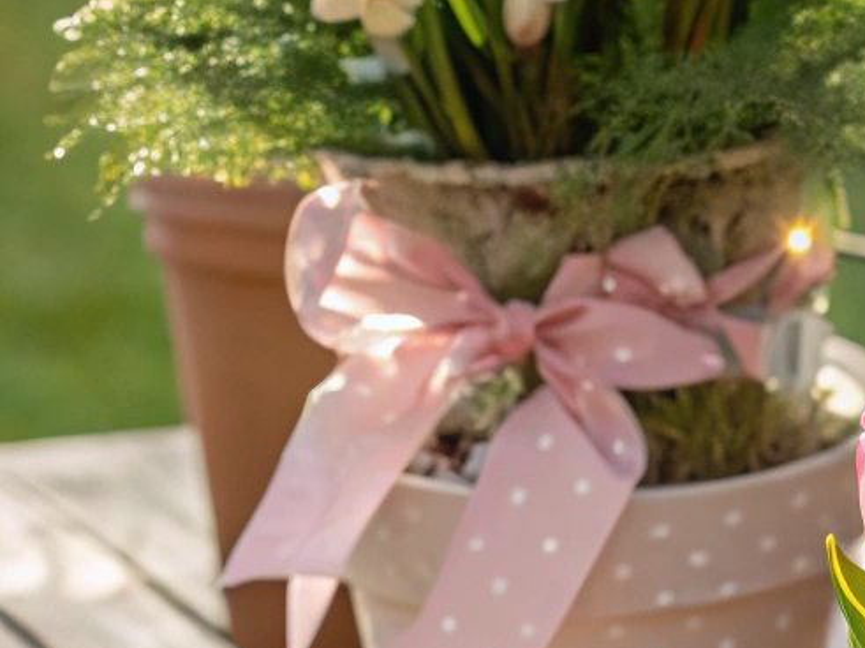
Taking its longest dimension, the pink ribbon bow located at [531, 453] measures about 17.4 cm.
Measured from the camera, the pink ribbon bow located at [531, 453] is 115.3 cm away.
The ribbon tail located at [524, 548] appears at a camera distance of 114.7 cm.
